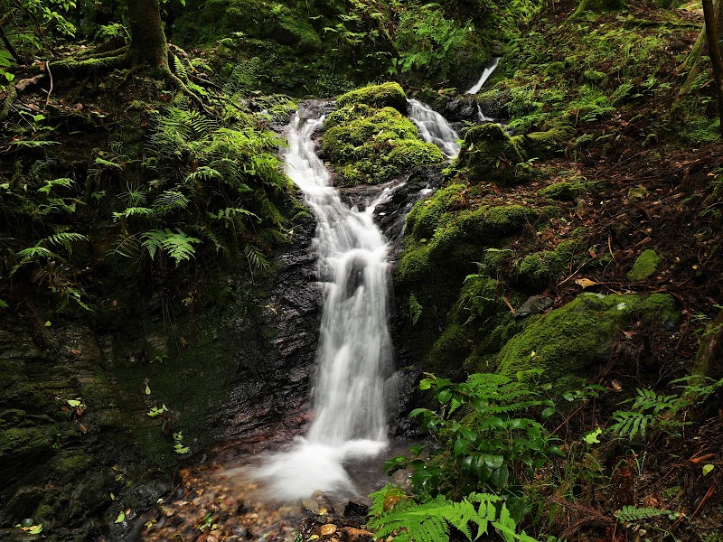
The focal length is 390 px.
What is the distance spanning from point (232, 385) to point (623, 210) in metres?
5.14

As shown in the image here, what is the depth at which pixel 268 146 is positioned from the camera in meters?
7.64

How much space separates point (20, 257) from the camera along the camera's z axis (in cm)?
430

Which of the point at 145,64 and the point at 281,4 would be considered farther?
the point at 281,4

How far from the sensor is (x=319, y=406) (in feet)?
17.4

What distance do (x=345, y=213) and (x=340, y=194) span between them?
2.49 ft

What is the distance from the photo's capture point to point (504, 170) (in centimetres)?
596

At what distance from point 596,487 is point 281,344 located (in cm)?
415

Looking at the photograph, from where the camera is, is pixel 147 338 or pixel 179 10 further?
pixel 179 10

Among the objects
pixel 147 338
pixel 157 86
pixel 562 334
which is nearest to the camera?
pixel 562 334

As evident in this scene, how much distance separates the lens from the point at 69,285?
4602 millimetres

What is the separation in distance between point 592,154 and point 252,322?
18.9ft

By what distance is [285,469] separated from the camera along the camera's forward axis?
4449mm

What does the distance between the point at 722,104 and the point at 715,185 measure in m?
0.77

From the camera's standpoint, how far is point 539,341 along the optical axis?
3490 millimetres

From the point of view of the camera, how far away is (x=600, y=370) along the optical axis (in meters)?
3.00

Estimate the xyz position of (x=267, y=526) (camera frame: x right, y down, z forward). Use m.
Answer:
(-0.86, 2.35, 3.60)

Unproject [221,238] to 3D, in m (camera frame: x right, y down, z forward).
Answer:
(-2.01, -0.47, 5.63)

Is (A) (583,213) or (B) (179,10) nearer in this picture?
(A) (583,213)

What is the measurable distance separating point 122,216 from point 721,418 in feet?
19.8

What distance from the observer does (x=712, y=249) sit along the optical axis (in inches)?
123

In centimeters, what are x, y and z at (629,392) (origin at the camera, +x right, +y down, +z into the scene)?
(191, 86, 278)

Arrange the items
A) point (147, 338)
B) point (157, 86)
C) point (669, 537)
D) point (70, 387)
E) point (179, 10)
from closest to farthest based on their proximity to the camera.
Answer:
1. point (669, 537)
2. point (70, 387)
3. point (147, 338)
4. point (157, 86)
5. point (179, 10)
